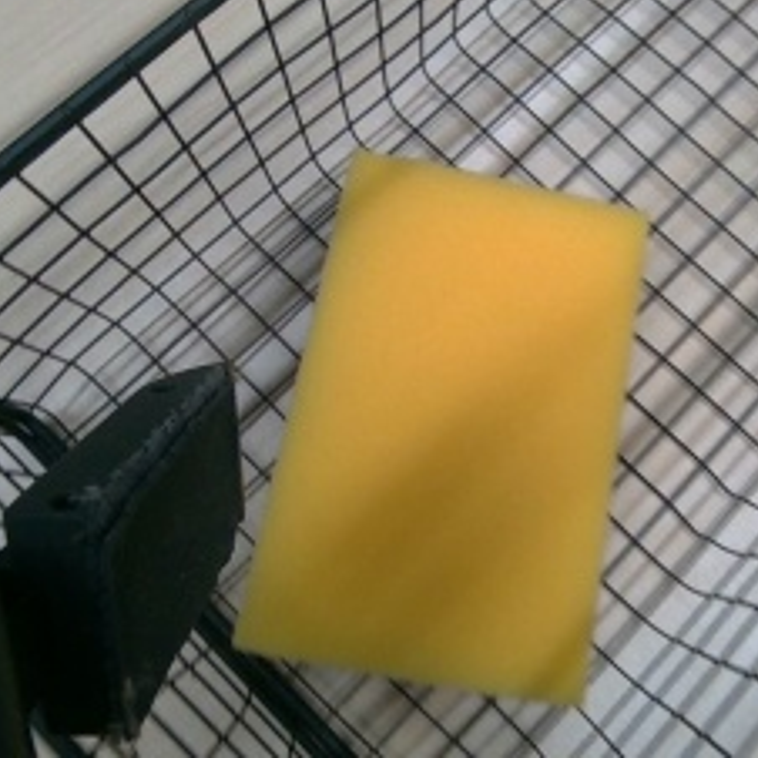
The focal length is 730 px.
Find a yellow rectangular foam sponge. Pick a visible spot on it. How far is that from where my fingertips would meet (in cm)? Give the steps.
Where the fingertips would meet: pixel (518, 404), depth ≈ 11.4 cm
Yellow rectangular foam sponge: pixel (451, 434), depth ≈ 14.7 cm
Forward = object depth − fingertip depth = 14.7 − 11.4 = 3.3 cm
Right of the fingertips ≈ -1.1 cm
Down from the fingertips ≈ 0.8 cm
Total distance = √(forward² + right² + down²) = √(3.3² + (-1.1)² + 0.8²) = 3.6 cm
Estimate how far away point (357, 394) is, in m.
0.15
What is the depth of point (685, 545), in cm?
18.0
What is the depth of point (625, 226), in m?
0.16
